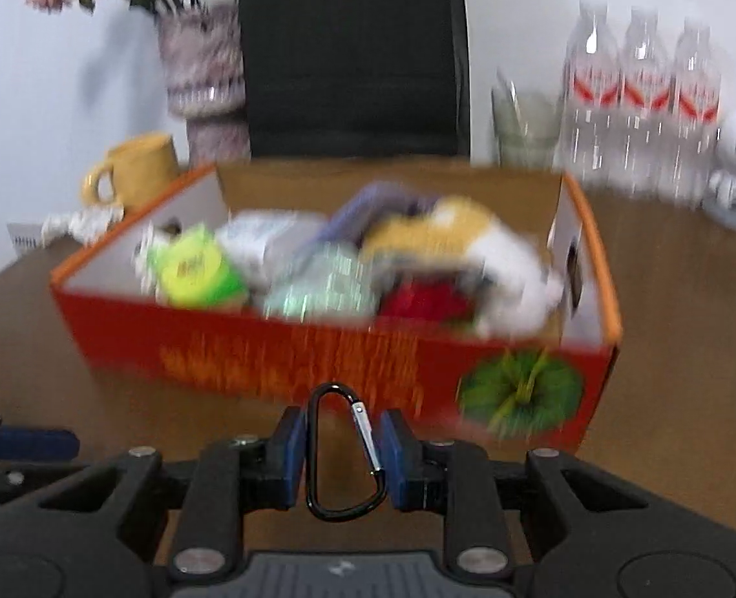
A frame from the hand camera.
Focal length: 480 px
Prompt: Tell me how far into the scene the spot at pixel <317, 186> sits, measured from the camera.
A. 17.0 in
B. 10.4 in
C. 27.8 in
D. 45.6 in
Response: A

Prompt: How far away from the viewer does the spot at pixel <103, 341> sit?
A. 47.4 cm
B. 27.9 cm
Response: B

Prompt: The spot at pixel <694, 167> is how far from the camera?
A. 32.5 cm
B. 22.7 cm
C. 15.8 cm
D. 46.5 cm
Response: D

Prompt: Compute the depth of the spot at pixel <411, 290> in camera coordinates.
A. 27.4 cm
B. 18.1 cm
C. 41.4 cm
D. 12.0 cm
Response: A

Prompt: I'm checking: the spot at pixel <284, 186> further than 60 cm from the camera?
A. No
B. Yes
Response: A

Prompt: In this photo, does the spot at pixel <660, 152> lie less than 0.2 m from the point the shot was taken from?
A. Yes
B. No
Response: B

